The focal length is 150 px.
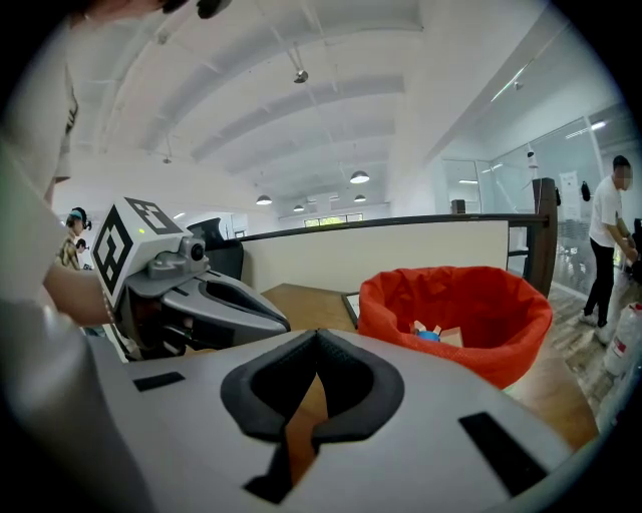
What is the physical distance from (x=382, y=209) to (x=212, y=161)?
614.7cm

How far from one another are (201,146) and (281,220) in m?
4.283

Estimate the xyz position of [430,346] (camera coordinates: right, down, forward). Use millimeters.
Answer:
(70, 58, 73)

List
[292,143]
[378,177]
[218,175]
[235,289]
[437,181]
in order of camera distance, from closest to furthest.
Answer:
[235,289]
[437,181]
[292,143]
[218,175]
[378,177]

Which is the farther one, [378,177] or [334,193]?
[334,193]

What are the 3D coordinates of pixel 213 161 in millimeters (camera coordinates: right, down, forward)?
(-3204, -2773, 3585)

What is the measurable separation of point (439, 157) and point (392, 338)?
12.853 ft

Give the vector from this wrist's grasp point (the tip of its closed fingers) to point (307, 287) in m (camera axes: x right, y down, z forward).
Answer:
(-0.052, 0.110, 0.617)

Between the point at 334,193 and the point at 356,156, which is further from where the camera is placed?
the point at 334,193

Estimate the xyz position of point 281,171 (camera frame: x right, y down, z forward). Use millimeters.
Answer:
(-1321, -2837, 4782)

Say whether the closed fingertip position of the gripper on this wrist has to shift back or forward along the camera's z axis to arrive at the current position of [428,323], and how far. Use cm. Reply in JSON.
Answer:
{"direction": "forward", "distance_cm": 8.5}

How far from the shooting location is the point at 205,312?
0.303 feet

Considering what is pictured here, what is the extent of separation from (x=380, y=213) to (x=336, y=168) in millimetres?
2417

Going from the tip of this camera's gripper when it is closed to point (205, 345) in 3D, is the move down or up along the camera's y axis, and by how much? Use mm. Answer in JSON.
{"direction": "down", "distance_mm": 21}

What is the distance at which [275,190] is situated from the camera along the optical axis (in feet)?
19.314

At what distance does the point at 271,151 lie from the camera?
3.756 m

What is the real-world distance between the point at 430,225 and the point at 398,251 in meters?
0.192

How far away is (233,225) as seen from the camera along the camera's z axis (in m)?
5.418

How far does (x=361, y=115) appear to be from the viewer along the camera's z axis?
8.741 feet

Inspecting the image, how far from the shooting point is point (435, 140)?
165.4 centimetres

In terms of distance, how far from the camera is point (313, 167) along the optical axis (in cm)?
471.9

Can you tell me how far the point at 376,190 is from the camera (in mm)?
5562

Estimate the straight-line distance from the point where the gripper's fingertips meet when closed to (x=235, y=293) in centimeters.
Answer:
8.8

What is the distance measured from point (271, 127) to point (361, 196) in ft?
12.798

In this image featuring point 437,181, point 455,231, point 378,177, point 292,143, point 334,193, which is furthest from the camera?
point 334,193

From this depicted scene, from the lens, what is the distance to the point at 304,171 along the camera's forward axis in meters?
4.919

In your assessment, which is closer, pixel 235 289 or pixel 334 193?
pixel 235 289
